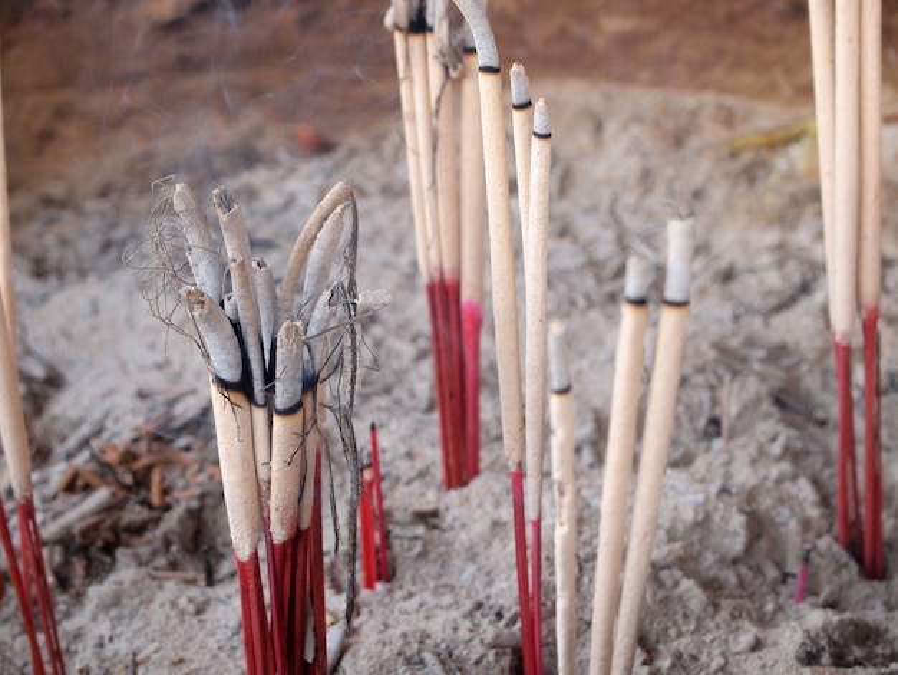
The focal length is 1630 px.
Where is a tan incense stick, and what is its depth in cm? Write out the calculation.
Pixel: (522, 144)
Endpoints: (518, 62), (525, 269)
Apparent size = √((525 - 518)² + (269 - 62)²) = 207 px
True size ≈ 4.4 cm
Distance from the camera = focal length × true size / apparent size = 1630 × 4.4 / 207 = 34.6 cm
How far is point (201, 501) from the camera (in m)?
0.485
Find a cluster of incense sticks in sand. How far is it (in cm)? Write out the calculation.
Pixel: (373, 522)
Endpoints: (372, 424), (373, 588)
Apparent size = √((373 - 372)² + (588 - 424)²) = 164 px
True size ≈ 4.3 cm
Distance from the camera = focal length × true size / apparent size = 1630 × 4.3 / 164 = 42.7 cm
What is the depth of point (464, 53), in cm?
42.9
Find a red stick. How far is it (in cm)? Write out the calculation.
Pixel: (872, 448)
Endpoints: (872, 308), (872, 578)
Apparent size = 578 - 308 = 270 px
True size ≈ 7.2 cm
Distance from the camera = focal length × true size / apparent size = 1630 × 7.2 / 270 = 43.5 cm
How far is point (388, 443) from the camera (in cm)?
51.0
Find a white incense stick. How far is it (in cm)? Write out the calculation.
Pixel: (538, 309)
Endpoints: (532, 519), (541, 99)
Apparent size = √((541 - 532)² + (519 - 99)²) = 420 px
True size ≈ 8.9 cm
Distance from the camera = focal length × true size / apparent size = 1630 × 8.9 / 420 = 34.5 cm
